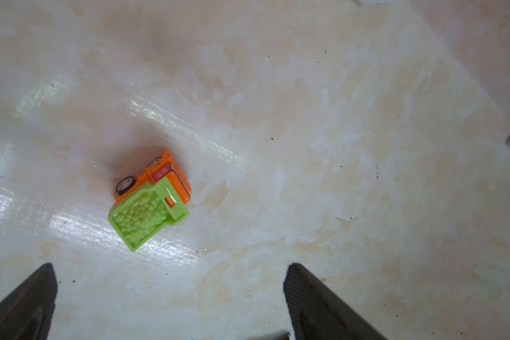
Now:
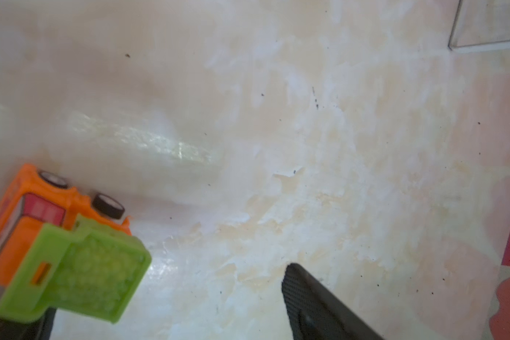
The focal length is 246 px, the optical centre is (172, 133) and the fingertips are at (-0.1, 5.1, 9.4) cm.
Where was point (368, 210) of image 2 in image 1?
[401, 257]
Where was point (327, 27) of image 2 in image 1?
[397, 125]
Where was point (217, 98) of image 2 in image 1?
[313, 165]
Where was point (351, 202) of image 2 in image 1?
[388, 247]
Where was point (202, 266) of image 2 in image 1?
[279, 263]
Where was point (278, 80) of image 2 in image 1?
[353, 158]
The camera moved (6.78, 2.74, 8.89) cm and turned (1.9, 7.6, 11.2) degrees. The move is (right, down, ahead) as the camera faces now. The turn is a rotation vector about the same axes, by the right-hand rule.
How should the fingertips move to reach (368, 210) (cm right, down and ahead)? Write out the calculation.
In image 1: (401, 257)
Lens distortion: small
With the camera's turn undone = (401, 257) rotated by (-1.9, -7.6, -11.2) degrees = (367, 213)
Shift in y = 213 − 210 = 3 px, too small to triangulate
Depth ≈ 20.2 cm
Right of the camera ≈ 16.1 cm
Down from the camera ≈ 5.9 cm
Offset = (right, down, depth) − fingertips = (16.1, 5.9, 20.2) − (-0.1, 5.1, 9.4) = (16.2, 0.8, 10.8) cm
Between the fingers? no
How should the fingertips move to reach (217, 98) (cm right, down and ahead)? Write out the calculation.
In image 1: (313, 165)
Lens distortion: small
With the camera's turn undone = (313, 165) rotated by (-1.9, -7.6, -11.2) degrees = (277, 148)
Shift in x = 277 − 217 = 60 px
Pixels from centre = 277 − 172 = 105 px
Depth = (focal length × move right − pixels from centre × move ahead) / shift = (246 × 6.78 − 105 × 8.89) / 60 = (1667.88 − 933.45) / 60 = 734.43 / 60 = 12.2 cm
Right of the camera = (x − centre x) × depth / focal length = (217 − 172) × 12.2 / 246 = 2.2 cm
Down from the camera = (y − centre y) × depth / focal length = (98 − 133) × 12.2 / 246 = -1.7 cm
Offset = (right, down, depth) − fingertips = (2.2, -1.7, 12.2) − (-0.1, 5.1, 9.4) = (2.3, -6.8, 2.8) cm
Between the fingers? no
